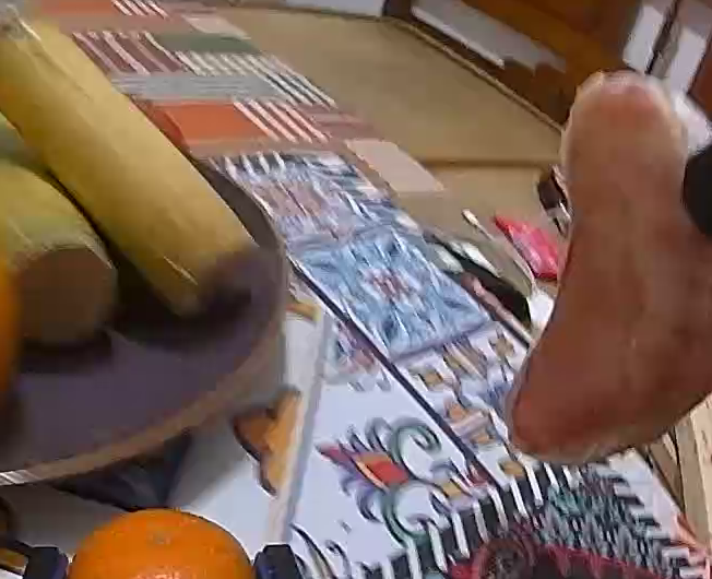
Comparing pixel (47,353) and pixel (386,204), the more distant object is pixel (386,204).
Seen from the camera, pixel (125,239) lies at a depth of 7.2 in.
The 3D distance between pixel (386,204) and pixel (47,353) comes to 7.9 in.
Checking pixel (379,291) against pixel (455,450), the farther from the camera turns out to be pixel (379,291).
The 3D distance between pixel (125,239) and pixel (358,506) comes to 4.0 in.
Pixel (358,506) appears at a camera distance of 7.3 in.
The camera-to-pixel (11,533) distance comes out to 5.5 in.
